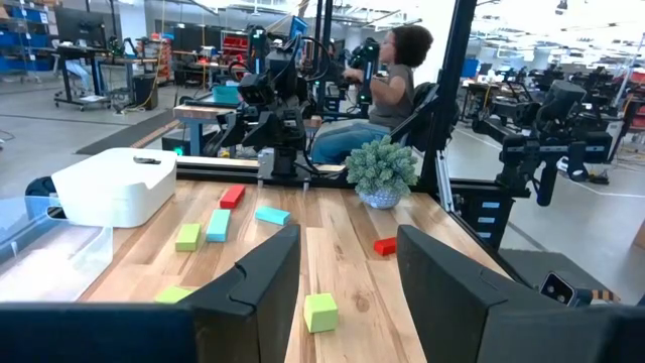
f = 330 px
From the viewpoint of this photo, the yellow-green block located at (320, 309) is 35.8 centimetres away.
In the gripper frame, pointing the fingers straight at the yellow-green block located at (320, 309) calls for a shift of 1.5 centimetres left and 19.6 centimetres down.
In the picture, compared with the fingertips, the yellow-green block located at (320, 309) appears lower.
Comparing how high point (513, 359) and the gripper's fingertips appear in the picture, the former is lower.
